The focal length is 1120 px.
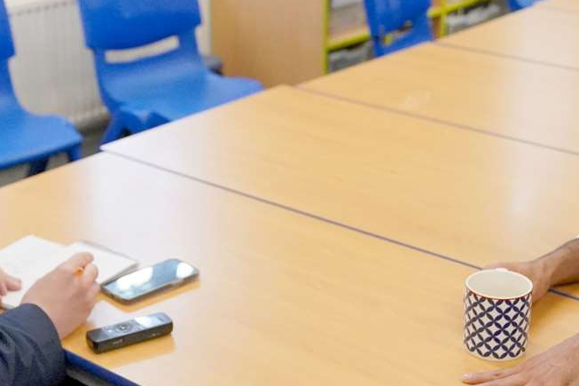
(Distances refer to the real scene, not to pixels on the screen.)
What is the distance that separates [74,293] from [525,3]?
3.41 meters

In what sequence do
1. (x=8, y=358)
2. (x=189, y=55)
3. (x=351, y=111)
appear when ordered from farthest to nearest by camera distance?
(x=189, y=55) → (x=351, y=111) → (x=8, y=358)

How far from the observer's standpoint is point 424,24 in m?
3.83

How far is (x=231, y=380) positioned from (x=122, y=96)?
211cm

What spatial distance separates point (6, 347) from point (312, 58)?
114 inches

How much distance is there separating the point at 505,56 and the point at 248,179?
1.16 metres

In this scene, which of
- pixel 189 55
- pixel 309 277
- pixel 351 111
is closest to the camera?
pixel 309 277

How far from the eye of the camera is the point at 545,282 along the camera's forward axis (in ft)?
5.52

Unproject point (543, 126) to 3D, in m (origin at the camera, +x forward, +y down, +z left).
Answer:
(2.49, -0.15, -0.56)

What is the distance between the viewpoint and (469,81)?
281 centimetres

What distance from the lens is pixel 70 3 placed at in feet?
13.1

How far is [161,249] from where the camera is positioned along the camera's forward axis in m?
1.85

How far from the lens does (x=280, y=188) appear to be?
2.11 metres

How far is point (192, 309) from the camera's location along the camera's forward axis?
1.65 meters

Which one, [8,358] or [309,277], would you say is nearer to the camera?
[8,358]

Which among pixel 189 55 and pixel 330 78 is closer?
pixel 330 78

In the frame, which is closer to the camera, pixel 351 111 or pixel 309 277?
pixel 309 277

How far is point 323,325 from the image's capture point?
5.28 feet

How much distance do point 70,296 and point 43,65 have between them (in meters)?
2.57

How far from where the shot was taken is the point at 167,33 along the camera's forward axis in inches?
143

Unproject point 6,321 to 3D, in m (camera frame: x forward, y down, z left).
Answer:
(1.45, 0.17, 0.36)

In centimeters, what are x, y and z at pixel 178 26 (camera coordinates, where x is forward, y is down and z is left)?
(366, -55, 36)

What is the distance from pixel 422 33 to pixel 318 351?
2.45 meters
